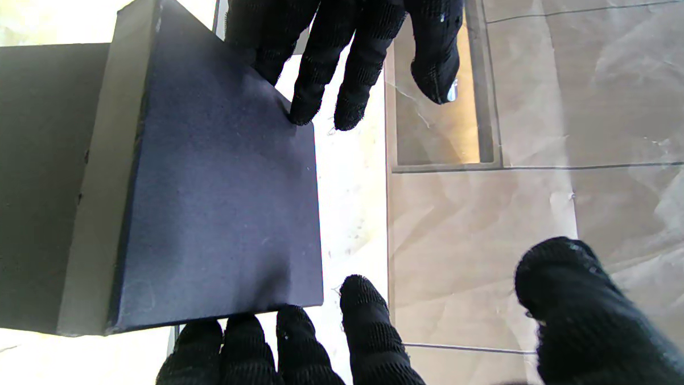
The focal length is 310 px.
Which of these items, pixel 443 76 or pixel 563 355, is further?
pixel 443 76

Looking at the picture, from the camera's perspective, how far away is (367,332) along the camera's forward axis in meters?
0.100

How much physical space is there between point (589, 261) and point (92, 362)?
415 millimetres

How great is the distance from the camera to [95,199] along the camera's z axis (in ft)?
0.304

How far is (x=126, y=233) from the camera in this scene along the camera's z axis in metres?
0.081

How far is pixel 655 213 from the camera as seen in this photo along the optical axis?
39.7 centimetres

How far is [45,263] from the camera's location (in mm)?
124

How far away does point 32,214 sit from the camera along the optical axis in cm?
11.9

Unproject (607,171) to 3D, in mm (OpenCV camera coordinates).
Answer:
(350, -27, 414)

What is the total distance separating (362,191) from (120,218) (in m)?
0.384

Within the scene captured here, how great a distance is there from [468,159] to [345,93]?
0.303 meters

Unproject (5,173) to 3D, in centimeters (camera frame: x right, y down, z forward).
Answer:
(-14.8, -0.8, 13.0)

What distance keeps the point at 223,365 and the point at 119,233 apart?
0.156 feet

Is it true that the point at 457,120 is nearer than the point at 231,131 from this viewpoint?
No

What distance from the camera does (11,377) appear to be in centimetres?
22.5

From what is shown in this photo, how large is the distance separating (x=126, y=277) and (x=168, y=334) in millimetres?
439

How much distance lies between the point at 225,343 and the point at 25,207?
0.334 feet

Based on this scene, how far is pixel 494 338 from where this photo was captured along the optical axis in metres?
0.410

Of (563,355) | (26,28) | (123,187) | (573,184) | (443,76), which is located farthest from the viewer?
(573,184)

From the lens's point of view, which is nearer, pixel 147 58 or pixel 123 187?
pixel 123 187

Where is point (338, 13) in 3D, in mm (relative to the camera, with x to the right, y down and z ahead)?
(-2, -92, 160)

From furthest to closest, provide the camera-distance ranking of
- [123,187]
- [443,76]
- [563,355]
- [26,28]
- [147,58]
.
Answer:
[26,28]
[443,76]
[147,58]
[123,187]
[563,355]

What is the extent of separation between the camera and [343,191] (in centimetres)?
45.9
